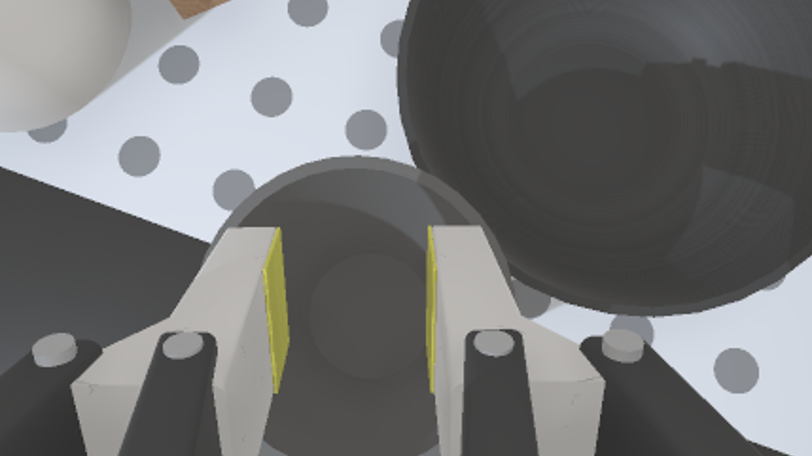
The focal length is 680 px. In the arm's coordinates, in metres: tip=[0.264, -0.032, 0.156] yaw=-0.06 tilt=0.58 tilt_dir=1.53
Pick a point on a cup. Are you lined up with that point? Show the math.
Cup: at (354, 315)
Spot straight below the gripper: (377, 301)
Gap right in the image ≈ -0.009 m
Gap up in the image ≈ -0.005 m
Image right, in the arm's axes = (cos(yaw), sin(yaw)) = (cos(-0.06), sin(-0.06)) = (0.998, -0.060)
Image up, in the arm's axes = (-sin(yaw), cos(yaw)) = (0.060, 0.998)
Move = gap right · image right + gap up · image up = -0.009 · (0.998, -0.060) + (-0.005) · (0.060, 0.998) = (-0.009, -0.004) m
Target = tip + move = (0.264, -0.032) + (-0.009, -0.004) = (0.255, -0.036) m
Length of the move = √((-0.009)² + (-0.004)²) = 0.010 m
Lined up (within 0.02 m)? 0.010 < 0.02, so yes
